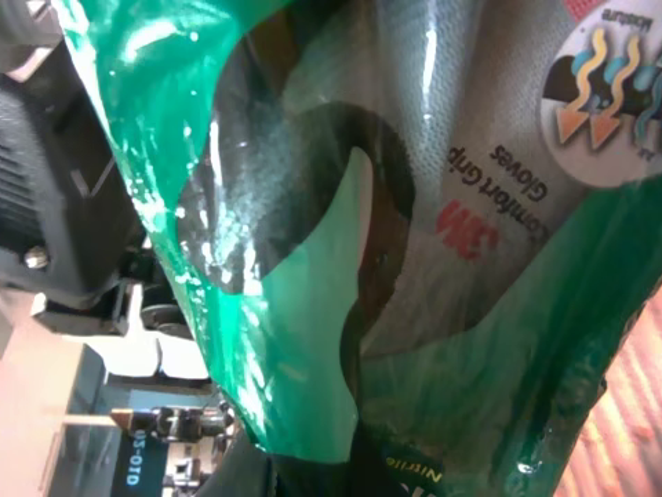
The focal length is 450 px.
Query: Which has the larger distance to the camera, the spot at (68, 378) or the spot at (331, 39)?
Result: the spot at (68, 378)
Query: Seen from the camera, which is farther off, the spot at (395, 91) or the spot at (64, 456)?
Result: the spot at (64, 456)
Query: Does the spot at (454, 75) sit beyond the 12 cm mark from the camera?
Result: no
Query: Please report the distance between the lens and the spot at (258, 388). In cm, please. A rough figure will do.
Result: approximately 7 cm
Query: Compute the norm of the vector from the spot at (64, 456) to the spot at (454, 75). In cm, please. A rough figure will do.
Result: approximately 376 cm
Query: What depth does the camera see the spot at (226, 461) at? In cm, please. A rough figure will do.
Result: approximately 6 cm
